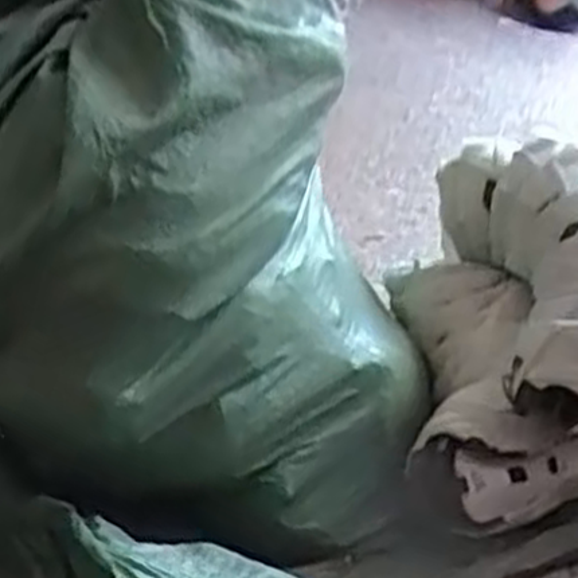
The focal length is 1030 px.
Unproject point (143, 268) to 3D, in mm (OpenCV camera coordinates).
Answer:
(-126, -18, 887)

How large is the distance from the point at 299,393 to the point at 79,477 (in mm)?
251

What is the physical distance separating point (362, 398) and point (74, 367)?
0.945 feet

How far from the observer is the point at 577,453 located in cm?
104.1

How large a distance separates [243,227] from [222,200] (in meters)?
0.041

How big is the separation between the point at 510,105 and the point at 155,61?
4.595 ft

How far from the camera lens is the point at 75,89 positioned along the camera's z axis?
854 millimetres

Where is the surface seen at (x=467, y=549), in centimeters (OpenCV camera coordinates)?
(18.2, 26.5, 104.4)

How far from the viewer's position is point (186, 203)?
886mm

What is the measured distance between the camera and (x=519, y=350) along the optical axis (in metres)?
1.065

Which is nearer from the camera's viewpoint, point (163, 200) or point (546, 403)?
point (163, 200)

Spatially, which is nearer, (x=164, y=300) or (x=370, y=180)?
(x=164, y=300)

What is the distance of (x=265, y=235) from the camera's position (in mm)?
953

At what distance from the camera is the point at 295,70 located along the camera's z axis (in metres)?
0.927

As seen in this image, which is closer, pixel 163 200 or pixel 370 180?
pixel 163 200

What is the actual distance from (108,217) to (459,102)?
145.3 cm

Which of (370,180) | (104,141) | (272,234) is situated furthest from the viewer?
(370,180)

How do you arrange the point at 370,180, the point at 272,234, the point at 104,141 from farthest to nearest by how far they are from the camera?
the point at 370,180 > the point at 272,234 > the point at 104,141

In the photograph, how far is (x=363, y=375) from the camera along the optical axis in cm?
102.5

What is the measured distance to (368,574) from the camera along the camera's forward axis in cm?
105.5

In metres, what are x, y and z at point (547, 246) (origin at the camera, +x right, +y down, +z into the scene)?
(0.265, -0.043, 1.077)

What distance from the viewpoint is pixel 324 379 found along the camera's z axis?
1018 millimetres

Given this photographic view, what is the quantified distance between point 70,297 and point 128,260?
0.095 metres
